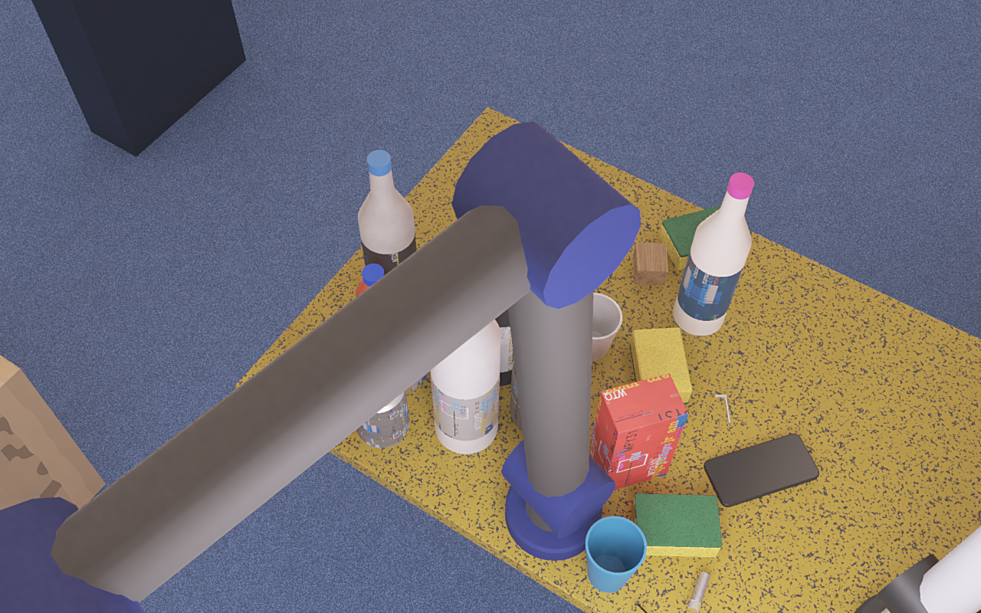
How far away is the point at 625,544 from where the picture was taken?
1.264 meters

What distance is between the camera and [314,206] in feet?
8.372

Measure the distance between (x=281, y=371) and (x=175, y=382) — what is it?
168.3 centimetres

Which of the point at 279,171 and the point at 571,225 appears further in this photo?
the point at 279,171

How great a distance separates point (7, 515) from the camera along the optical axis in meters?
0.653

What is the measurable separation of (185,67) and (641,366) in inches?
68.21

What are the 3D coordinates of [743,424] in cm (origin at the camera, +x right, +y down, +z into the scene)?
(35.3, 16.5, 141.3)

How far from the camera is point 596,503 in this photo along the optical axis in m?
1.226

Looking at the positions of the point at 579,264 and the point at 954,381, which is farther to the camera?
the point at 954,381

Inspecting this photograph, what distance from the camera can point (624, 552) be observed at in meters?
1.278

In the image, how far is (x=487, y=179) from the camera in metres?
0.724

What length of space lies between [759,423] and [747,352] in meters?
0.117

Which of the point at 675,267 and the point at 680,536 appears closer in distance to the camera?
the point at 680,536

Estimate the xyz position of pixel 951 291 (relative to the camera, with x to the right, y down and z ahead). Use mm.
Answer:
(1106, -36, 2424)

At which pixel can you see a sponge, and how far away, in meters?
[678,524], 1.288 meters

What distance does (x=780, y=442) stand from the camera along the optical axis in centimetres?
138.9

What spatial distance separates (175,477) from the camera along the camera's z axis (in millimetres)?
656

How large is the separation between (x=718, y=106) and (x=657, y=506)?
1.717 m
